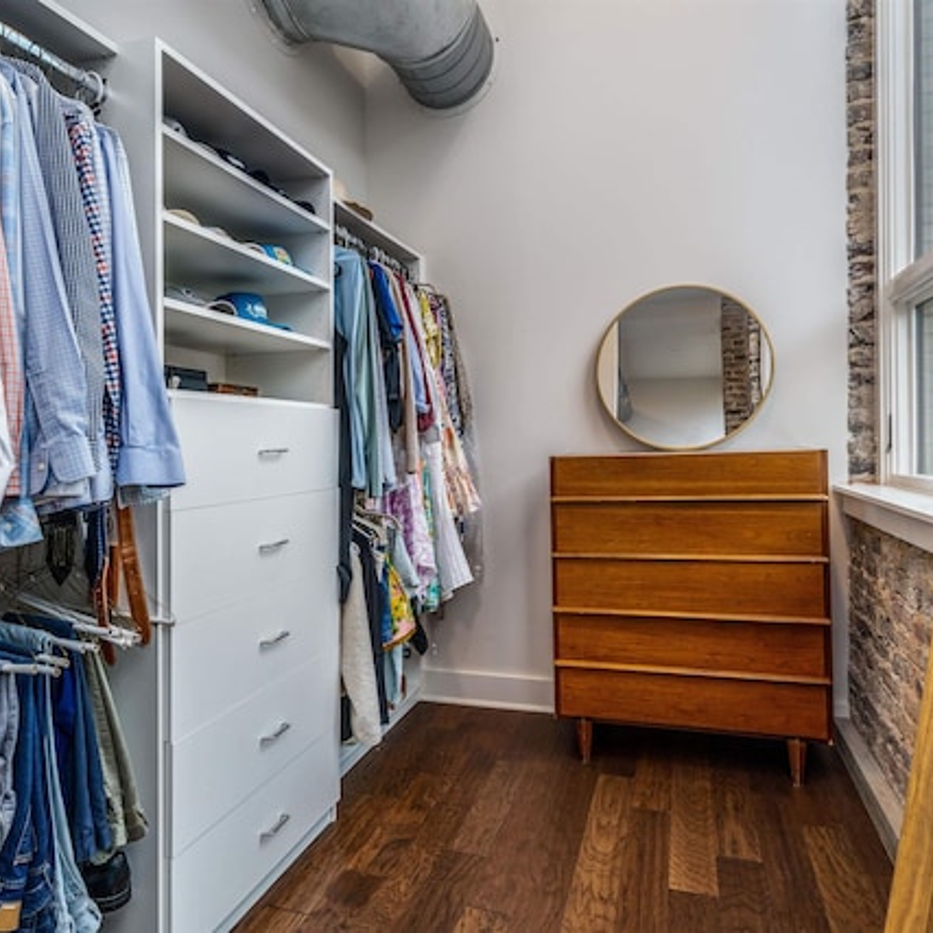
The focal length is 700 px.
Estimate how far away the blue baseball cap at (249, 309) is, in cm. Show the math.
Edge pixels: (217, 306), (291, 328)
True size ≈ 18.8 cm
Size in pixels = sqrt((291 - 217)^2 + (328 - 306)^2) = 77 px
Depth = focal length * true size / size in pixels = 700 * 18.8 / 77 = 170.9 cm
